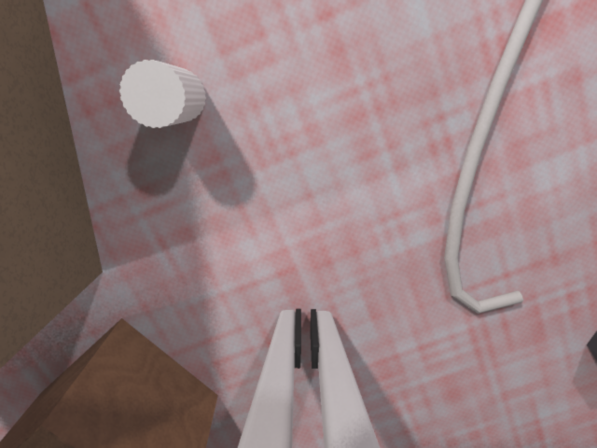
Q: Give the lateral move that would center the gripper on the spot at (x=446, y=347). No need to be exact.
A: Right 2 in.
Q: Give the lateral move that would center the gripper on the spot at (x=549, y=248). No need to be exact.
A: Right 4 in.
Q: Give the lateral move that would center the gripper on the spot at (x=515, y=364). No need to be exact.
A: Right 3 in.
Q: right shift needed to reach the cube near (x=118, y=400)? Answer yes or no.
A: No.
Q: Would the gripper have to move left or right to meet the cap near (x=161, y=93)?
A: Left.
